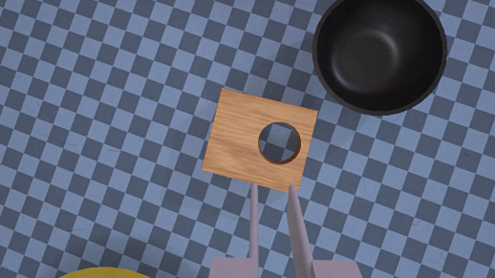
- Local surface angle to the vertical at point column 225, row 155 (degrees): 90
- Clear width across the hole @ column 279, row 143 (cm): 2.9
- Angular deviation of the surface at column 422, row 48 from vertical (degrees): 32
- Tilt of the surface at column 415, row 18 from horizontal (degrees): 64
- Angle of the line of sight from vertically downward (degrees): 4
